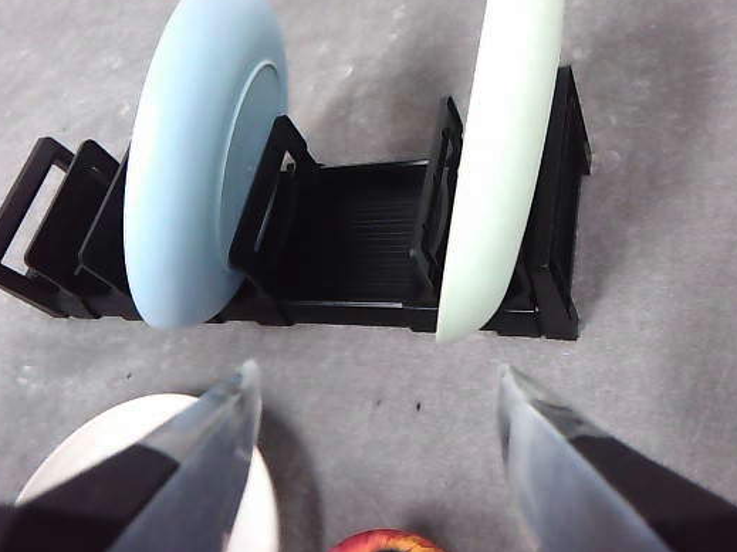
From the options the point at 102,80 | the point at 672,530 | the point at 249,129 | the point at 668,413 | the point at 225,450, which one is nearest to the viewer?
the point at 672,530

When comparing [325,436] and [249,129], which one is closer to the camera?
[249,129]

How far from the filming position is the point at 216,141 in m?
0.29

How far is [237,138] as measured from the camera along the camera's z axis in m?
0.32

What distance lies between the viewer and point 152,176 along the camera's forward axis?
267 millimetres

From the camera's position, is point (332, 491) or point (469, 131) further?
point (332, 491)

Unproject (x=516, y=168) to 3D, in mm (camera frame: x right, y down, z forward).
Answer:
(48, -35, 208)

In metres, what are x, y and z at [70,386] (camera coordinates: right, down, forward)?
(-0.214, 0.079, 0.467)

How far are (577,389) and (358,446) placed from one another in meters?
0.12

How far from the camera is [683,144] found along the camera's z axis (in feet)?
1.18

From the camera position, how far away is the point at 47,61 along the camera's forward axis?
0.73 m

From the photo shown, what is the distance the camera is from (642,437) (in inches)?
11.70

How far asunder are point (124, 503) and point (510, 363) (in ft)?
0.93

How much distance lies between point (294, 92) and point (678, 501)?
1.601ft

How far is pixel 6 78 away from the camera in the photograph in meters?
0.75

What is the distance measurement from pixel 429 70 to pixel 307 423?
0.890 feet

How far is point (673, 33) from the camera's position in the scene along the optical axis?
15.61 inches

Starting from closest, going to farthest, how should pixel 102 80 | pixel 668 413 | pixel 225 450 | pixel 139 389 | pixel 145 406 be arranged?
1. pixel 225 450
2. pixel 668 413
3. pixel 145 406
4. pixel 139 389
5. pixel 102 80

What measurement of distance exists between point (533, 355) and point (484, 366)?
2.6cm

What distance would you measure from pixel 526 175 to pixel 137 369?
13.05 inches

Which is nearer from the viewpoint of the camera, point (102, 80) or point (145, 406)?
point (145, 406)

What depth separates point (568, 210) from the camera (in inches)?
12.96

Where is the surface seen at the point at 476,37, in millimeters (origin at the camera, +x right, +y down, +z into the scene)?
(80, -176, 468)
